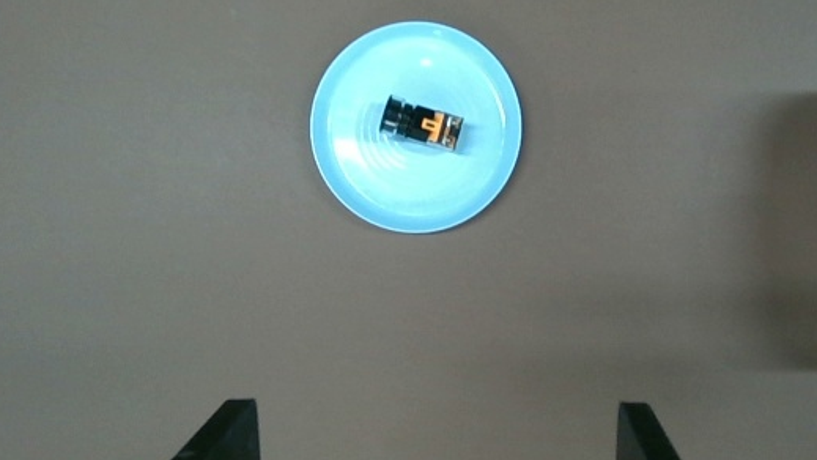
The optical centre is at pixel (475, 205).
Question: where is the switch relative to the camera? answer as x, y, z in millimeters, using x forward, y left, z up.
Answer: (518, 42, 68)

